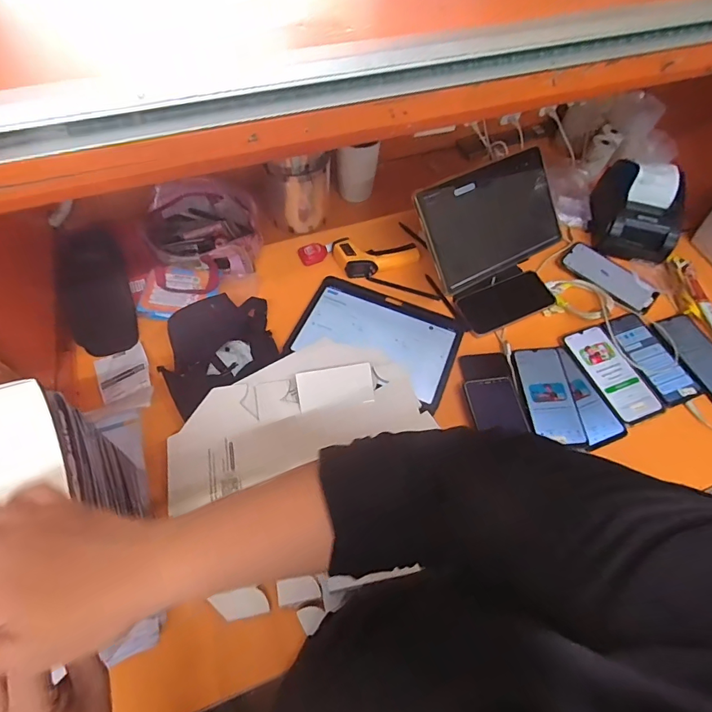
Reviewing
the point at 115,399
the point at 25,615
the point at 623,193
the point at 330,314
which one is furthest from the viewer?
the point at 623,193

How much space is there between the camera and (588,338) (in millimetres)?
724

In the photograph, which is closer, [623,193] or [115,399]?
[115,399]

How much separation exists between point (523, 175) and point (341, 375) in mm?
461

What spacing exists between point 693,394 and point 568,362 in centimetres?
19.6

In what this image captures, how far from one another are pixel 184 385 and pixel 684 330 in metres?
0.838

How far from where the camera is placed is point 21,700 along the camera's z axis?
0.259 meters

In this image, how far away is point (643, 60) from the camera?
44.1 cm

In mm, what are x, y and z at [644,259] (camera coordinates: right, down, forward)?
(544, -183, 820)

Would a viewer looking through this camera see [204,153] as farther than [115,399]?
No

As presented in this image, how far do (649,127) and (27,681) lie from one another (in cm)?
123.5

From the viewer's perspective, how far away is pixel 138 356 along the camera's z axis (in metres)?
0.655

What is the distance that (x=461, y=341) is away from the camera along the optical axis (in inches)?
28.21

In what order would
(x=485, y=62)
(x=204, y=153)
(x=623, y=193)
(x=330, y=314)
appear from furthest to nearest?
(x=623, y=193), (x=330, y=314), (x=485, y=62), (x=204, y=153)

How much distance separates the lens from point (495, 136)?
0.877m

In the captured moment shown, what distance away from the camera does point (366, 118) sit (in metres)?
0.369

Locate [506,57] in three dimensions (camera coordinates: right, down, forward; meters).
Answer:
(0.139, -0.277, 0.400)

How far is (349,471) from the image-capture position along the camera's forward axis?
502mm

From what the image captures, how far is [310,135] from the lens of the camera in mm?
357

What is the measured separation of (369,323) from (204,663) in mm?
496

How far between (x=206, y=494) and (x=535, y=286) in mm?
626

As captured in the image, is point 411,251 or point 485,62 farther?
point 411,251

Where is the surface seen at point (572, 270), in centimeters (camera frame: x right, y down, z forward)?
(39.7, -15.6, 79.6)
